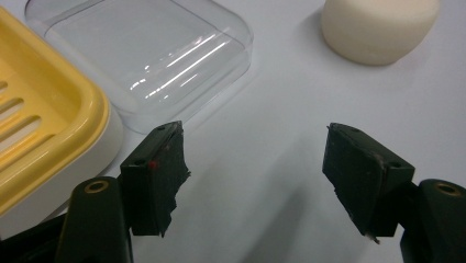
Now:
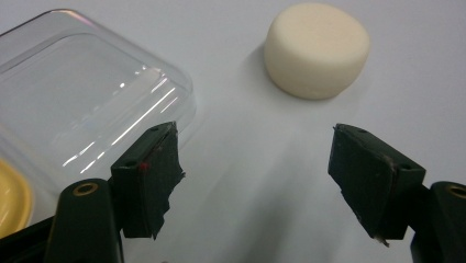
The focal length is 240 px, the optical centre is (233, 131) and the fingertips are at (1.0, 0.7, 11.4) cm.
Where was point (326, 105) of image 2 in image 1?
[382, 73]
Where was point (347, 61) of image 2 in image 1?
[415, 20]
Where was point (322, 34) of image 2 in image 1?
out of view
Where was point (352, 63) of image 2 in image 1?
[419, 22]
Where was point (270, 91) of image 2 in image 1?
[324, 54]
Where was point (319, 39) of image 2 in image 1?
out of view
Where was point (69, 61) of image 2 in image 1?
[130, 11]
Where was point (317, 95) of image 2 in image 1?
[374, 59]
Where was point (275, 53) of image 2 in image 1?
[335, 6]
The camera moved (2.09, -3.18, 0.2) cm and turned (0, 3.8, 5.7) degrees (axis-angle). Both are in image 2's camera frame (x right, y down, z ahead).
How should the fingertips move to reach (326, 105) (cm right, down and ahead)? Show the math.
Same point in image 1: (382, 73)
Lens distortion: small
Without the rotation = (382, 73) rotated by (0, -3.8, -5.7) degrees = (355, 62)
Shift in y = 62 − 105 = -43 px
Pixels from centre = 62 − 131 = -69 px
Depth = (focal length × move down − pixels from centre × move ahead) ÷ shift = (240 × (-3.18) − (-69) × 0.2) ÷ (-43) = (-763.2 − (-13.8)) ÷ (-43) = -749.4 ÷ (-43) = 17.4 cm
Right of the camera = (x − centre x) × depth ÷ focal length = (326 − 233) × 17.4 ÷ 240 = 6.7 cm
Down from the camera = (y − centre y) × depth ÷ focal length = (105 − 131) × 17.4 ÷ 240 = -1.9 cm
Offset = (right, down, depth) − fingertips = (6.7, -1.9, 17.4) − (1.0, 0.7, 11.4) = (5.7, -2.6, 6.0) cm
Between the fingers? no
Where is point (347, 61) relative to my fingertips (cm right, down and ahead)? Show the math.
Same point in image 1: (415, 20)
Lens distortion: small
Without the rotation = (415, 20) rotated by (0, -3.8, -5.7) degrees = (380, 9)
Shift in y = 9 − 61 = -52 px
Pixels from centre = 9 − 131 = -122 px
Depth = (focal length × move down − pixels from centre × move ahead) ÷ shift = (240 × (-3.18) − (-122) × 0.2) ÷ (-52) = (-763.2 − (-24.4)) ÷ (-52) = -738.8 ÷ (-52) = 14.2 cm
Right of the camera ≈ 6.9 cm
Down from the camera ≈ -4.2 cm
Offset = (right, down, depth) − fingertips = (6.9, -4.2, 14.2) − (1.0, 0.7, 11.4) = (5.9, -4.9, 2.8) cm
Between the fingers? no
